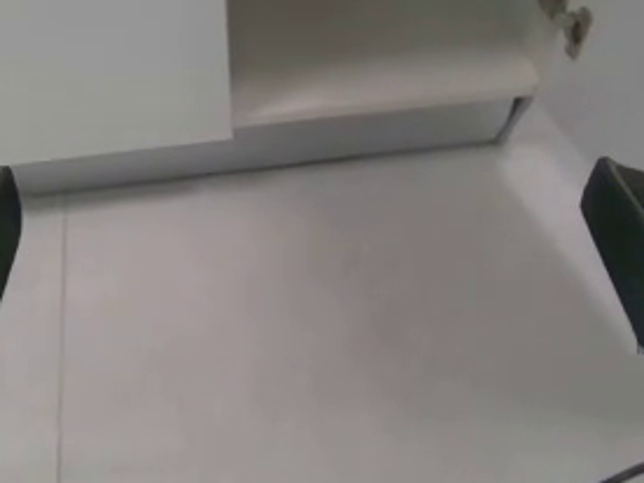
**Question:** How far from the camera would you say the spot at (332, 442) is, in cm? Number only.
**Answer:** 77.4

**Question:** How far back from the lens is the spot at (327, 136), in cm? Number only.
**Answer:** 96.2

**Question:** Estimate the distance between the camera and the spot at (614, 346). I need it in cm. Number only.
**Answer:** 87.2

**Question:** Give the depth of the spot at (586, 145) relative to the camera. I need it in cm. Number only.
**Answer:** 86.4

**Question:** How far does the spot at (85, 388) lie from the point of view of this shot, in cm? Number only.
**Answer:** 78.5

